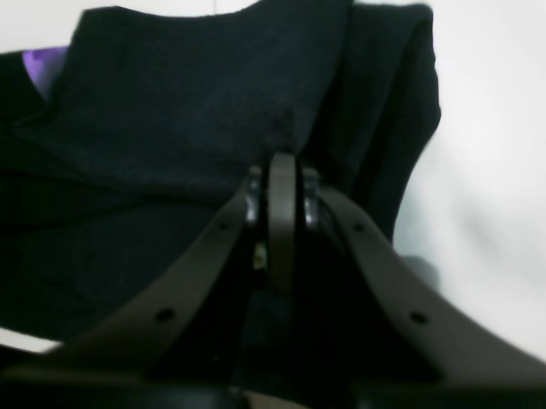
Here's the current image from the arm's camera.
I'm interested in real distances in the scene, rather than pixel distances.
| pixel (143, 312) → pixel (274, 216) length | 4.7 cm |
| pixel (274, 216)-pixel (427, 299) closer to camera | Pixel (427, 299) |
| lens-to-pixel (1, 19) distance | 24.3 cm |
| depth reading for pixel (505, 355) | 4.7 cm |
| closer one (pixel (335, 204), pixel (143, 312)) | Pixel (143, 312) |
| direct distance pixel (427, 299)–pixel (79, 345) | 6.3 cm |
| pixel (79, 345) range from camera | 5.2 cm |
